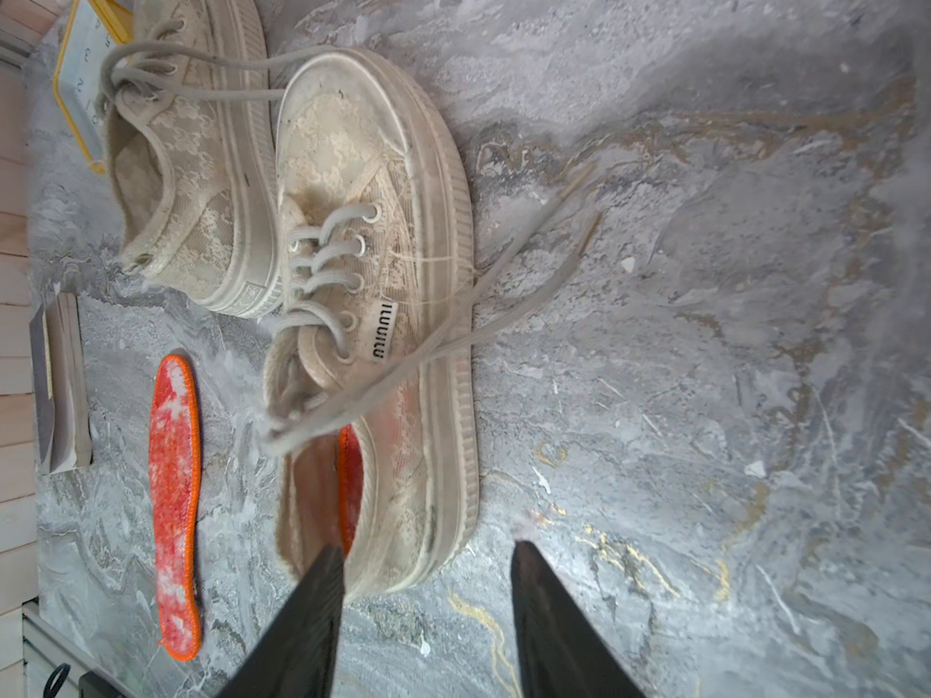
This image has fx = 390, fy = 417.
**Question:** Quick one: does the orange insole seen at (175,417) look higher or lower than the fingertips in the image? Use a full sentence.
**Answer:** In the image, the orange insole seen at (175,417) appears higher than the fingertips.

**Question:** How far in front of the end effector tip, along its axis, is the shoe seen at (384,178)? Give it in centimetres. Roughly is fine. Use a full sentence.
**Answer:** The fingertips would come level with the shoe seen at (384,178) after a forward move of 13 centimetres.

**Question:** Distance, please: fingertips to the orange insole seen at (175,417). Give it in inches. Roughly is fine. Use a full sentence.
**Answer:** The distance from the fingertips to the orange insole seen at (175,417) is 13 inches.

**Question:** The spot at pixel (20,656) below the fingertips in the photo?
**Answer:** Yes.

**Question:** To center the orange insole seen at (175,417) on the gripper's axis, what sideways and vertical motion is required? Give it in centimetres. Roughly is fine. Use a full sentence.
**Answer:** To center the orange insole seen at (175,417) on the tool axis, the gripper moves 22 centimetres to the left and 11 centimetres down.

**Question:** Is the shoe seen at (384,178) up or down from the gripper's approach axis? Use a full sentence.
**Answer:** To aim directly at the shoe seen at (384,178), the end effector must shift, in its own frame, up.

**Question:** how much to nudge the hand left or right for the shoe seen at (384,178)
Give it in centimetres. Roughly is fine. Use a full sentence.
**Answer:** The off-center distance of the shoe seen at (384,178) from the gripper centerline is 2 centimetres to the left.

